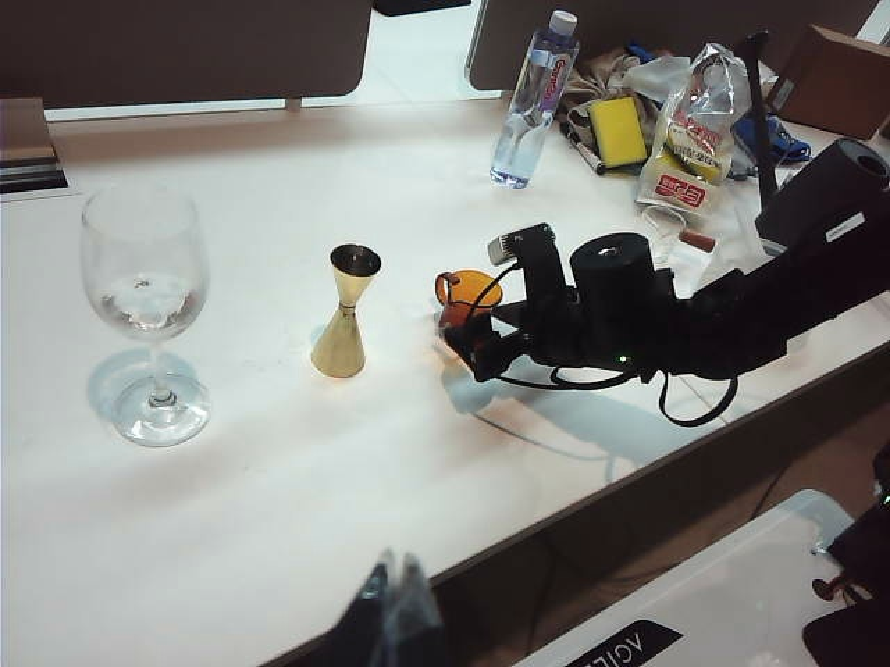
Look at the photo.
Q: With y measured downward from the top of the image, whose center has the lower y number, the jigger or the bottle at x=551, y=52?
A: the bottle
Q: From the camera's angle, does the jigger head right if it's pushed away from the snack packet at x=687, y=167?
A: no
Q: Which fits the blank to make this true, closer to or farther from: 'the cup is ___ the camera than the yellow sponge'?
A: closer to
Q: Suppose a cable pulls the jigger and the snack packet at x=687, y=167 toward the lens at the same speed. Does the jigger arrive first?
A: yes
Q: For a viewer looking at a mirror reflection of this photo, which item sits on the right-hand side, the cup or the snack packet at x=687, y=167?
A: the cup
Q: After a quarter turn to the right, which edge would the yellow sponge be closer to, the top or bottom?
A: bottom
